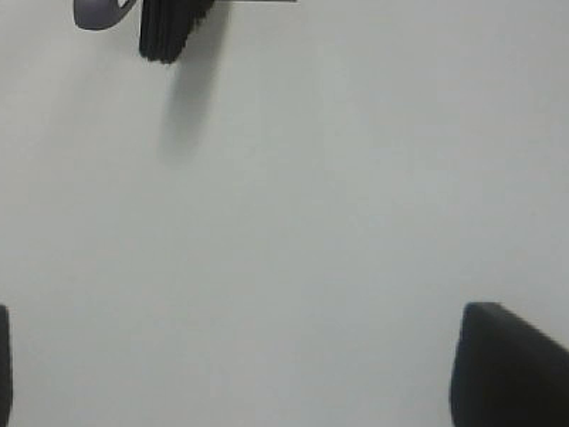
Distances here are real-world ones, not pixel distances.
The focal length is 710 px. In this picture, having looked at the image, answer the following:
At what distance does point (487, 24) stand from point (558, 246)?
238mm

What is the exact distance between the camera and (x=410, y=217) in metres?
0.471

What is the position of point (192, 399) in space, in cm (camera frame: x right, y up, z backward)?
(-4.9, -9.8, -38.2)

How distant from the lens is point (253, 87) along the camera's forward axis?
550 millimetres

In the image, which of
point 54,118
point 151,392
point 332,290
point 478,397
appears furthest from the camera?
point 54,118

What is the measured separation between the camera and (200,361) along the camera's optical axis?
1.302 ft

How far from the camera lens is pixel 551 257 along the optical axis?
17.91 inches

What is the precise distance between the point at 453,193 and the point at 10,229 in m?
0.292

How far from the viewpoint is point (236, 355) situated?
0.400 metres

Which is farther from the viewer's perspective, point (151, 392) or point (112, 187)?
point (112, 187)

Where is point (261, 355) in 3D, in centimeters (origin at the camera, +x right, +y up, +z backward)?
(-1.3, -7.9, -40.1)

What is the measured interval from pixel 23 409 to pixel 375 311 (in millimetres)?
201

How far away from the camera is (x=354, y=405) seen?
386mm

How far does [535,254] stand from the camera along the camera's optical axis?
0.456 m

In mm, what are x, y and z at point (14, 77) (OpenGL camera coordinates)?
(-214, 108, -546)

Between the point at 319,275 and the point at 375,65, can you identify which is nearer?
the point at 319,275

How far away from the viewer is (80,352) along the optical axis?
15.59 inches

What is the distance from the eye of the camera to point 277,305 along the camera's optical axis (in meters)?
0.422

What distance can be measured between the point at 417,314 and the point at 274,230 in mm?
102

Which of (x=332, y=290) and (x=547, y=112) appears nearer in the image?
(x=332, y=290)

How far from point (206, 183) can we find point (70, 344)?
14.2 centimetres

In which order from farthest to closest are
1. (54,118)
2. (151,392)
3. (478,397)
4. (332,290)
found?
(54,118), (332,290), (151,392), (478,397)

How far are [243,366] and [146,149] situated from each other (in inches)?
7.20
